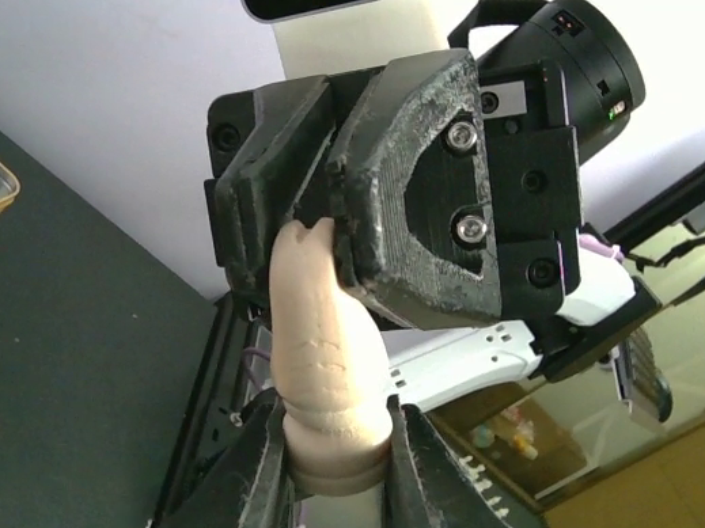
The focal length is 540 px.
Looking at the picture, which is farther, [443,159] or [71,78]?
[71,78]

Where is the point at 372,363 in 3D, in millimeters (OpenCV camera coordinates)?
(3, 14, 74)

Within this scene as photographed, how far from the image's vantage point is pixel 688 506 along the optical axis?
2.68 m

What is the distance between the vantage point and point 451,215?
12.4cm

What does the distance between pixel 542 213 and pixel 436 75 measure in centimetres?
5.3

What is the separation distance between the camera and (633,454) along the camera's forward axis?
3.35 metres

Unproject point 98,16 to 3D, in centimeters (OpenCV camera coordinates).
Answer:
(-28.1, -27.4, 56.9)

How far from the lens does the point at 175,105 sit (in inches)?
24.41

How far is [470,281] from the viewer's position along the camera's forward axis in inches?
4.54

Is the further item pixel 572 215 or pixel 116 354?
pixel 116 354

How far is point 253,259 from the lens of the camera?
6.8cm

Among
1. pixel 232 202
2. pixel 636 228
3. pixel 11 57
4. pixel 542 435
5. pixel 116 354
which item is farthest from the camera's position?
pixel 542 435

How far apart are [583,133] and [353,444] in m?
0.18

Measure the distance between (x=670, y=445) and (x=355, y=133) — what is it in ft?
11.59

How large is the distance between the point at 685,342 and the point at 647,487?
923 millimetres

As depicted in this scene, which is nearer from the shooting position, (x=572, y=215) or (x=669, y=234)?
(x=572, y=215)

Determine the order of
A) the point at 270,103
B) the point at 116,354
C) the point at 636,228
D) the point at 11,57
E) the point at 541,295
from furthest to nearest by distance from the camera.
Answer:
1. the point at 636,228
2. the point at 11,57
3. the point at 116,354
4. the point at 541,295
5. the point at 270,103

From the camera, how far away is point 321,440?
2.92 inches

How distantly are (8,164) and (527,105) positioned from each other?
0.58m

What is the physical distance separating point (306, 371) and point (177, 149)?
63.0cm

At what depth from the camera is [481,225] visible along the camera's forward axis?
0.12 m

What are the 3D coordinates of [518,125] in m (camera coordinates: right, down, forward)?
(0.046, -0.038, 0.147)

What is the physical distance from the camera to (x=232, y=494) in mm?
62
